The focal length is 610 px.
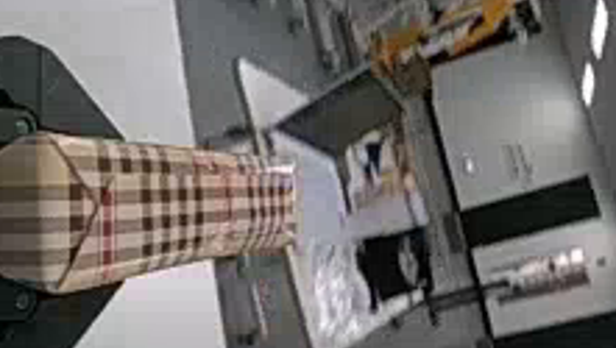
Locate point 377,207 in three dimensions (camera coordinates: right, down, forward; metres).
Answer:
(0.178, 0.085, 1.522)

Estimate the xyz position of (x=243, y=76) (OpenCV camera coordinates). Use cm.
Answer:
(-11.9, -18.5, 118.5)

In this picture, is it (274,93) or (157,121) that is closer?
(157,121)

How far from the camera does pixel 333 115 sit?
49.55 inches

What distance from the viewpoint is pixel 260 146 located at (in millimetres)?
1144

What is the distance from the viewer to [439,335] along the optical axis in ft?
20.953

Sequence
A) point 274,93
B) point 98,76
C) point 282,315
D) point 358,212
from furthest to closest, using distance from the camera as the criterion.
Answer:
point 282,315 > point 358,212 > point 274,93 > point 98,76

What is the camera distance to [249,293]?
2.496m

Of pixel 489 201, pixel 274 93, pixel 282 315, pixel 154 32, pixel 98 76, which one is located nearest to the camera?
pixel 98 76

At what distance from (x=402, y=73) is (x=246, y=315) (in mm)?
2827

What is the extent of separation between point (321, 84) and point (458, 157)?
7009mm

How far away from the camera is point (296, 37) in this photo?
167.95 inches

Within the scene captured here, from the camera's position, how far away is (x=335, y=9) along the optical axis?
5.285 metres

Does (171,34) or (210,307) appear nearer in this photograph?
(210,307)

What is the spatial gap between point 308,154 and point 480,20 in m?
5.859

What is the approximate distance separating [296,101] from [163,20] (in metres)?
0.725

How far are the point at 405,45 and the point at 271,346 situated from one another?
16.257 feet

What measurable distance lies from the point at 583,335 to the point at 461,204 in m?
3.076

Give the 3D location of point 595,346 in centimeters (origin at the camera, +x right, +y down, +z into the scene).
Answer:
(477.8, 287.8, 950.7)

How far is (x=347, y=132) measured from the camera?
1360 millimetres

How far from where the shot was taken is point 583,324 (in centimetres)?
964.0

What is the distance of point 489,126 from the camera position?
35.561 feet

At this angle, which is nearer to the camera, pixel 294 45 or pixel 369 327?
pixel 369 327
